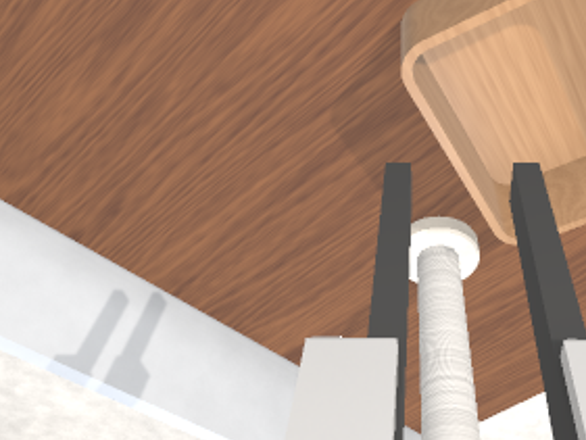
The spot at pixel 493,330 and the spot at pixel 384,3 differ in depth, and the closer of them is the spot at pixel 384,3.
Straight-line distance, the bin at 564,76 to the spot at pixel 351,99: 191 millimetres.
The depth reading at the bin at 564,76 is 432 millimetres.
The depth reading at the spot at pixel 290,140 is 532 millimetres.
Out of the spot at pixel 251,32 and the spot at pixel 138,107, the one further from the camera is the spot at pixel 138,107.
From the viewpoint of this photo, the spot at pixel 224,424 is 689 millimetres away.
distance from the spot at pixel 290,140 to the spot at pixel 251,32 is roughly 114 millimetres
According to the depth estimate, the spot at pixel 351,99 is 489 millimetres from the camera.
